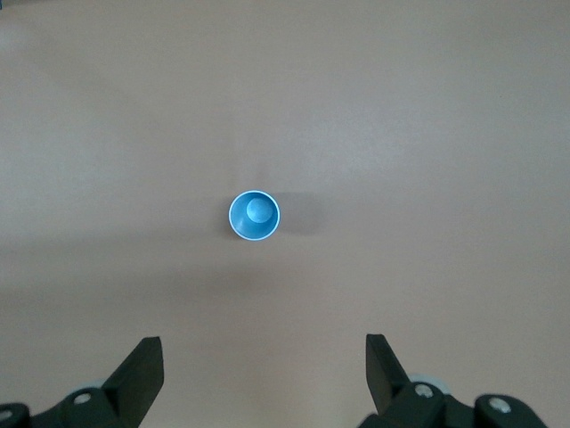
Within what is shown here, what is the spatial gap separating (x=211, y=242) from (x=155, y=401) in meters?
0.349

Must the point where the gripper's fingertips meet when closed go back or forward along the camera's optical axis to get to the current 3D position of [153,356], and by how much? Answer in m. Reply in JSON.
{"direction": "back", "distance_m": 0.023}

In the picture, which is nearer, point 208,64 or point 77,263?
point 208,64

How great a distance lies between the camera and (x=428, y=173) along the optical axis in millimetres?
623

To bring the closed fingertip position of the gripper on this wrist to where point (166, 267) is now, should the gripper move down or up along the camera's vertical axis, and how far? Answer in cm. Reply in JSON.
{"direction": "down", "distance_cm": 4.0}

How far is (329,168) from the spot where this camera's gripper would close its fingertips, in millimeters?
494

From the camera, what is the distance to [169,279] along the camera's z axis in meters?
0.659

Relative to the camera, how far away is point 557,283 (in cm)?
63.8

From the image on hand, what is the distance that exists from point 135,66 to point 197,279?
1.332 feet

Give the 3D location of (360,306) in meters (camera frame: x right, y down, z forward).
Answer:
(0.139, 0.172, 0.653)

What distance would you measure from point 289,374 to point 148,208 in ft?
1.378

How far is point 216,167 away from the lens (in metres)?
0.633

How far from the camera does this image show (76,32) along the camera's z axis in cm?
61.4

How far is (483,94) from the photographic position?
1.984 feet

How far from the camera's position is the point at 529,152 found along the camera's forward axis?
0.613 meters

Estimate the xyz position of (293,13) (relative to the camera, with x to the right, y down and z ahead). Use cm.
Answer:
(1.1, -35.3, 59.9)

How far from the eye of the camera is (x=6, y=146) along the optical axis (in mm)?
640

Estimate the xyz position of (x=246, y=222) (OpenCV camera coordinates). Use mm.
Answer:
(-73, 13, 614)

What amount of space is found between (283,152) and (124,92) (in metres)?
0.310

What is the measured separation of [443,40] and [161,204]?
58.5 centimetres

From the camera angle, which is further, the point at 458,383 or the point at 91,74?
the point at 458,383

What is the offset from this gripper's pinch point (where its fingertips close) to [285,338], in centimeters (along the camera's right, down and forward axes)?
(0.7, 17.8, 50.1)

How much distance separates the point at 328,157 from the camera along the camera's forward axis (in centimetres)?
62.5

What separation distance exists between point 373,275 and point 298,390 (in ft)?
0.893

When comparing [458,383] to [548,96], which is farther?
[458,383]
